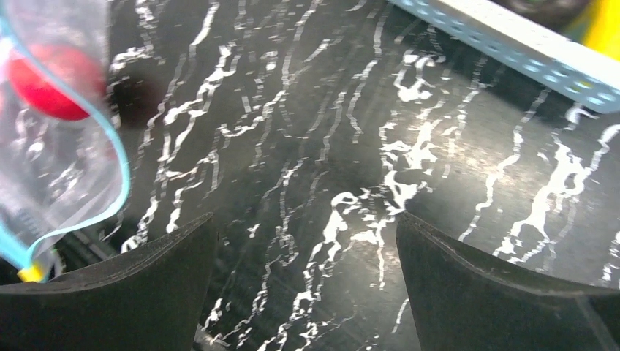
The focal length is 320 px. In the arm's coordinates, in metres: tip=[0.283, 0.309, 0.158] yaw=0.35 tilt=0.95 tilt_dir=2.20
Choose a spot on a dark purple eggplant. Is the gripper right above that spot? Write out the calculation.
Dark purple eggplant: pixel (554, 14)
Spot straight below the gripper: (363, 203)
Error right in the image ≈ 0.122 m
Error up in the image ≈ 0.110 m
Image right, in the arm's axes = (cos(yaw), sin(yaw)) = (cos(0.35), sin(0.35)) = (0.939, 0.343)
Image up, in the arm's axes = (-sin(yaw), cos(yaw)) = (-0.343, 0.939)
Move = error right × image right + error up × image up = 0.122 × (0.939, 0.343) + 0.110 × (-0.343, 0.939) = (0.077, 0.145) m
Goal = tip + move = (0.283, 0.309) + (0.077, 0.145) = (0.360, 0.454) m
Distance to move = √(0.077² + 0.145²) = 0.164 m
Lined up (within 0.02 m)? 0.164 ≥ 0.02, so no
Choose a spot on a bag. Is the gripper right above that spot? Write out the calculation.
Bag: pixel (67, 47)
Spot straight below the gripper: (363, 203)
Error right in the image ≈ -0.332 m
Error up in the image ≈ 0.175 m
Image right, in the arm's axes = (cos(yaw), sin(yaw)) = (cos(0.35), sin(0.35)) = (0.939, 0.343)
Image up, in the arm's axes = (-sin(yaw), cos(yaw)) = (-0.343, 0.939)
Move = error right × image right + error up × image up = -0.332 × (0.939, 0.343) + 0.175 × (-0.343, 0.939) = (-0.372, 0.050) m
Goal = tip + move = (0.283, 0.309) + (-0.372, 0.050) = (-0.089, 0.359) m
Distance to move = √((-0.372)² + 0.050²) = 0.375 m
Lined up (within 0.02 m)? 0.375 ≥ 0.02, so no
